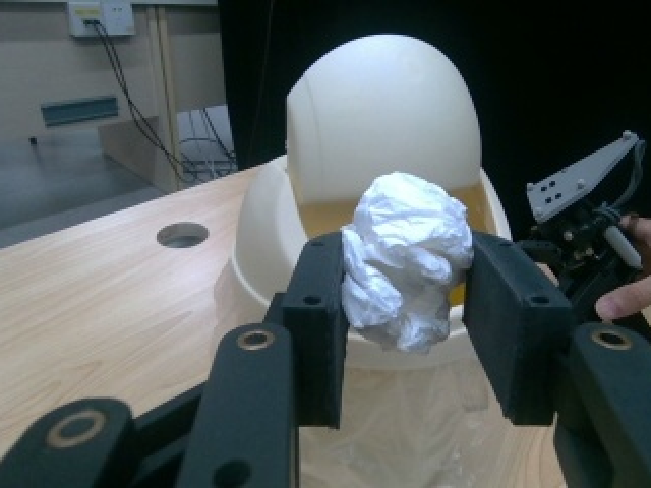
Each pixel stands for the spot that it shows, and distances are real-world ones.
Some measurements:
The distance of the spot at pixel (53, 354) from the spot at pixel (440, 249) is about 0.32 m.
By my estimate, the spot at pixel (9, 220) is 1.60 m from the camera.
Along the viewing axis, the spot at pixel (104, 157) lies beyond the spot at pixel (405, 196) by 2.00 m.
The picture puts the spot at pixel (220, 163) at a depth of 2.00 m.
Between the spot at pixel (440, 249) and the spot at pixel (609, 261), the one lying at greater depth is the spot at pixel (609, 261).
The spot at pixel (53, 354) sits 0.32 m from the camera.
